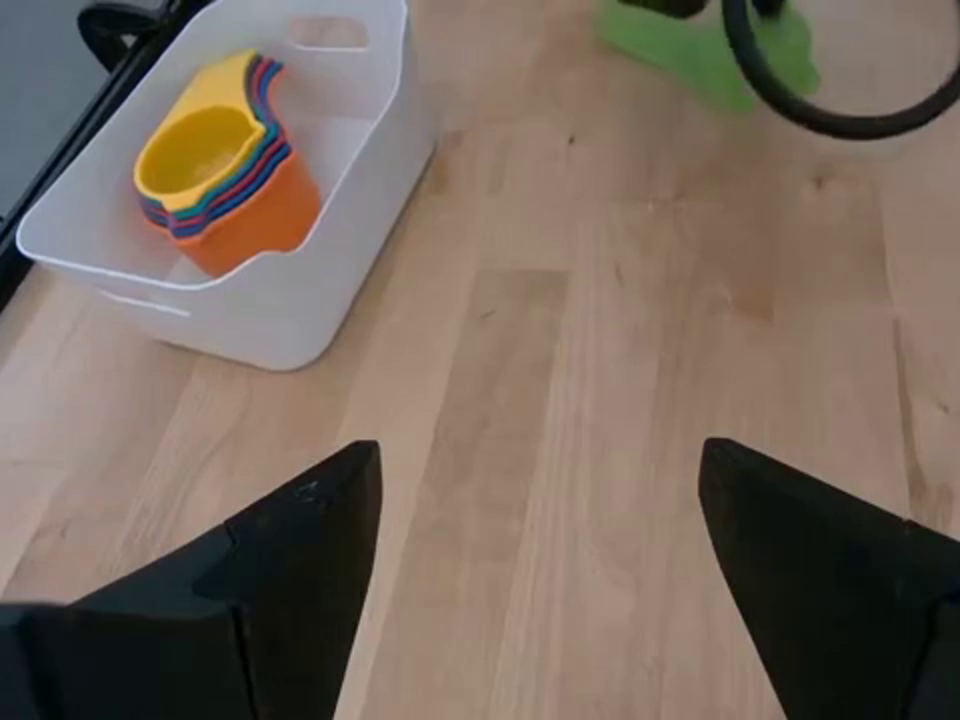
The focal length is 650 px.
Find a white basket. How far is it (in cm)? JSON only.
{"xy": [261, 317], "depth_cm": 28.6}
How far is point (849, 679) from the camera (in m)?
0.07
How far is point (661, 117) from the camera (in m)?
0.36
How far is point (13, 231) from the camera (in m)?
0.41
